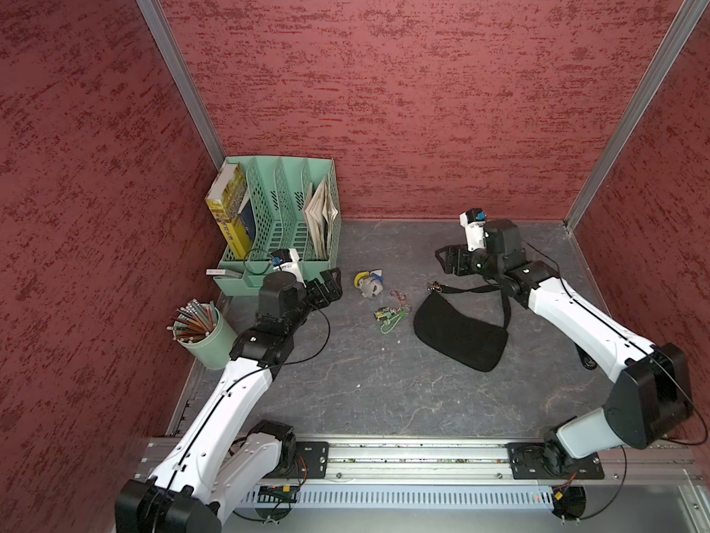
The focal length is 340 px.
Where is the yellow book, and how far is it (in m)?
(225, 196), 0.933 m
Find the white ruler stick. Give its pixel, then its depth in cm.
(209, 272), 86.9 cm
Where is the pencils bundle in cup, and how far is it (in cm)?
(193, 321), 82.7 cm
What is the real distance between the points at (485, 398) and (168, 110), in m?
1.066
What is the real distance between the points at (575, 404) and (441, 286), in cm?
45.8
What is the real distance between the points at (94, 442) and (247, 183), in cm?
67.3
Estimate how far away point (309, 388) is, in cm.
86.0
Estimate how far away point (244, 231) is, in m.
1.043
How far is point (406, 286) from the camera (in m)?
1.054
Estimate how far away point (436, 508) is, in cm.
71.1
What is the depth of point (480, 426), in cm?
80.7
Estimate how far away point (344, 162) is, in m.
1.074
